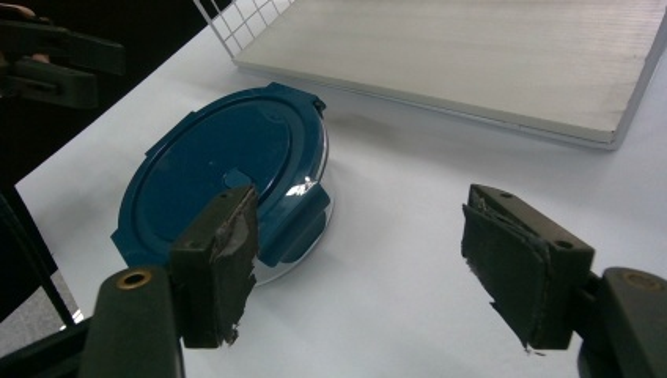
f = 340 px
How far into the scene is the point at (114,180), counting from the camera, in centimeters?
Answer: Looks like 38.0 centimeters.
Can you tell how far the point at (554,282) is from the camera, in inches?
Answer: About 2.7 inches from the camera.
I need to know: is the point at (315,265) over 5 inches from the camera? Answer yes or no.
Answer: yes
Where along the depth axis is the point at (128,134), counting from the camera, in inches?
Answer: Looks like 17.0 inches.
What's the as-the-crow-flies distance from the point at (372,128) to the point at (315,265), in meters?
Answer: About 0.125 meters.
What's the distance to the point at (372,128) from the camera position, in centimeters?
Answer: Roughly 28.7 centimeters.
